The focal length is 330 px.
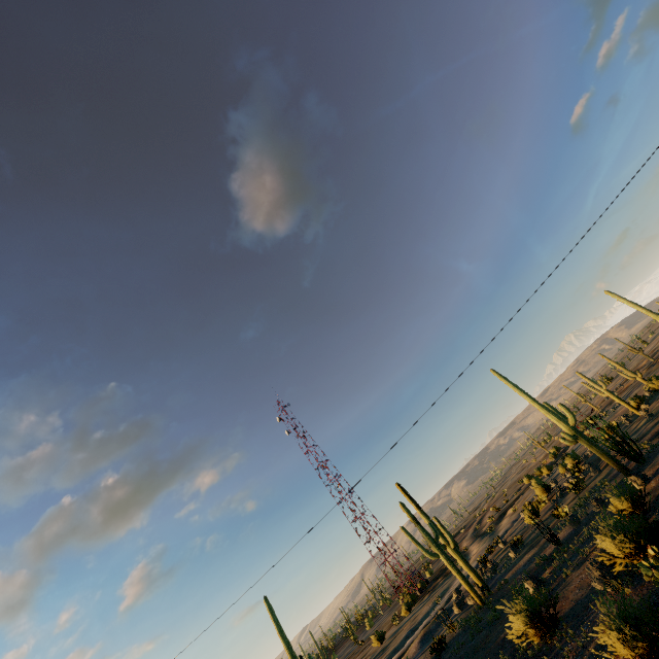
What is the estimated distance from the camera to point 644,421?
109 feet

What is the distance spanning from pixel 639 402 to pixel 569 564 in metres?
36.3

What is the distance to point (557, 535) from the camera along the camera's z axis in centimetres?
2327

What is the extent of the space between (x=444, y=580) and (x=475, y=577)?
4011 centimetres

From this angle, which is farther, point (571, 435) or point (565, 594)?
point (571, 435)

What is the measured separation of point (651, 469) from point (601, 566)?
11623 mm

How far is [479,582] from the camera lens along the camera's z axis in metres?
25.7

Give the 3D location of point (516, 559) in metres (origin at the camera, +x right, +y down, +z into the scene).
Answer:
(15.26, 18.79, 26.91)

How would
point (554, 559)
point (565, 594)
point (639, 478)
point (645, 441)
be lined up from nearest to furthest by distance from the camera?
point (565, 594) < point (639, 478) < point (554, 559) < point (645, 441)

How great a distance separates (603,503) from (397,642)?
35.0m

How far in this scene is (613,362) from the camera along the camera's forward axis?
1801 inches

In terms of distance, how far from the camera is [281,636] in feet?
75.0

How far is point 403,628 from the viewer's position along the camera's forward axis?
163 ft

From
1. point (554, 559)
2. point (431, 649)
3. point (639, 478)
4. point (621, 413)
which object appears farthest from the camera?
point (621, 413)

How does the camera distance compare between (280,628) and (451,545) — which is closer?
(280,628)

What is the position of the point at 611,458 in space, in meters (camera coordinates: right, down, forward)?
(18.67, 8.57, 21.84)

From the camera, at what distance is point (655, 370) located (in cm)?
6531

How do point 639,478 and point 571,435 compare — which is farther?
point 571,435

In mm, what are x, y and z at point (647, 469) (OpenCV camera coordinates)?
(19673, 8641, 20406)

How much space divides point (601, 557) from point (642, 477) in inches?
354

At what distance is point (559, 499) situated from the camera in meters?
33.6

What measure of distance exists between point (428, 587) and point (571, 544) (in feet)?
205

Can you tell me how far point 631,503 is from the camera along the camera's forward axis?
1523 cm
